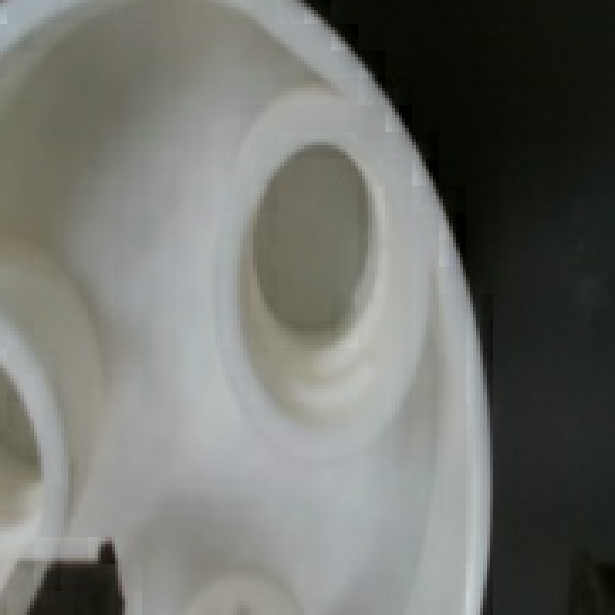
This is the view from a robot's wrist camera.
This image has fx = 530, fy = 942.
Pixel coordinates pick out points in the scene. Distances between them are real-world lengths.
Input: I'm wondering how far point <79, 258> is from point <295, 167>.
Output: 0.040 m
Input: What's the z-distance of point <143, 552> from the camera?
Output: 0.105 m
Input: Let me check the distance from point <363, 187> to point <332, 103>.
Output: 0.024 m
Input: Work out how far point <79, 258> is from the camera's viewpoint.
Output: 0.095 m
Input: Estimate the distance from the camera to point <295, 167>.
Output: 0.099 m
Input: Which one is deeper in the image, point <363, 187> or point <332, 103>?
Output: point <363, 187>
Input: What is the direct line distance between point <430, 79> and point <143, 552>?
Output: 0.077 m
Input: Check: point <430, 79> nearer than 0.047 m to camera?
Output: no
